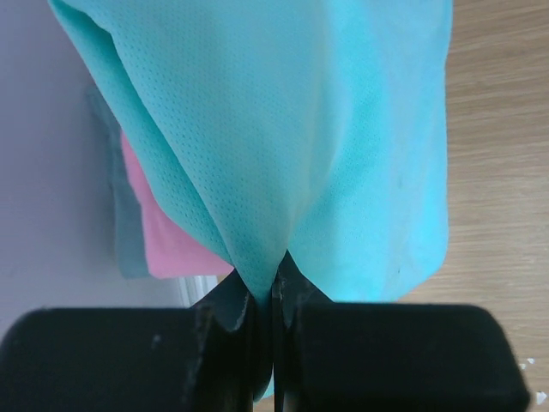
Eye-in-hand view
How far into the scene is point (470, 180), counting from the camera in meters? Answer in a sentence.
Point (470, 180) appears at a camera distance of 0.327 m.
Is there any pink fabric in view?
Yes, there is.
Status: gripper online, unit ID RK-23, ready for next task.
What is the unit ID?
The unit ID is RK-23.
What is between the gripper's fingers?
Turquoise fabric.
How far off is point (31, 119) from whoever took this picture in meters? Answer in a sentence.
The camera is separated from point (31, 119) by 0.265 m.
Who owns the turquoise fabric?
I can't tell who owns it from the photo.
